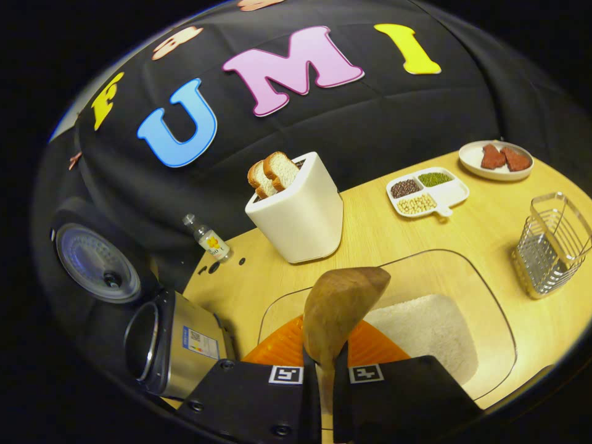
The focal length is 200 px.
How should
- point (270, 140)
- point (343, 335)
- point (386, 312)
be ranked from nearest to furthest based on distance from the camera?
point (343, 335)
point (386, 312)
point (270, 140)

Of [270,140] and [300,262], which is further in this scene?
[270,140]

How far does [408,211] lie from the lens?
0.33 metres

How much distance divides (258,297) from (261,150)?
0.46 metres

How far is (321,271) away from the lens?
0.35m

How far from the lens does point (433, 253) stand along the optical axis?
0.792 ft

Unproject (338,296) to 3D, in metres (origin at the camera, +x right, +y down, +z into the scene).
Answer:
(0.018, 0.038, 0.080)

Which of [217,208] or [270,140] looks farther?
[217,208]

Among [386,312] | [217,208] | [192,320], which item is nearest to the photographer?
[386,312]

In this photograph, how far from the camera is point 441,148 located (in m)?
0.50

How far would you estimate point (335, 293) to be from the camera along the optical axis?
3.20 inches

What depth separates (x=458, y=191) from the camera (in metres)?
0.28

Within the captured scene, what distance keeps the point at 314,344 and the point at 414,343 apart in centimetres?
14.9

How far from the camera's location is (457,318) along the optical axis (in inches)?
5.25

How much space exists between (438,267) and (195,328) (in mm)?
365

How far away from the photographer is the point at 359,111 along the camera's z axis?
47.5 cm

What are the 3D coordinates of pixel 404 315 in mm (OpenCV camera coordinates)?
(121, 123, 178)

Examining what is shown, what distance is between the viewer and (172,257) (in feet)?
2.48

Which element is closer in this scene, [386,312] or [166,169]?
[386,312]

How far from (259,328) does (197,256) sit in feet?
2.01

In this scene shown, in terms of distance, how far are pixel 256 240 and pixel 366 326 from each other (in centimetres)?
50.8

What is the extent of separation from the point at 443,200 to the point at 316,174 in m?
0.25

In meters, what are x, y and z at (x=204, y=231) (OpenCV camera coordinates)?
(-0.269, 0.030, 0.534)
